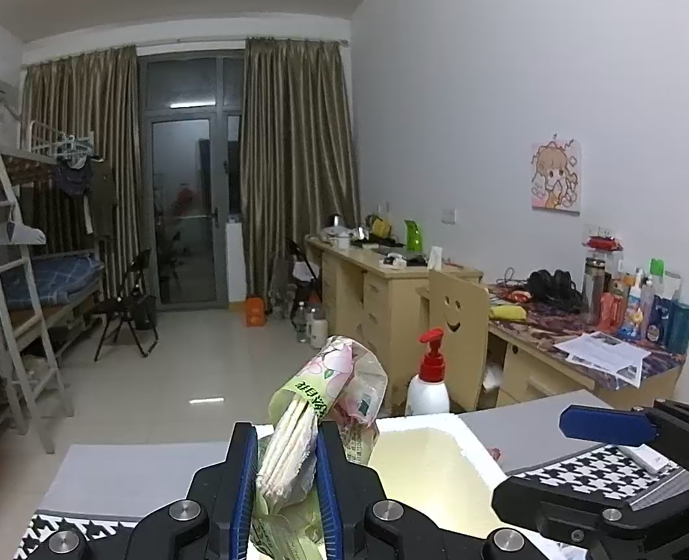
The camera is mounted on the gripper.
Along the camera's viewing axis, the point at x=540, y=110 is 1.5 meters out.
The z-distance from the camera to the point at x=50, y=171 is 2.4 meters.
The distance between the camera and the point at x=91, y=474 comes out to 0.4 meters.
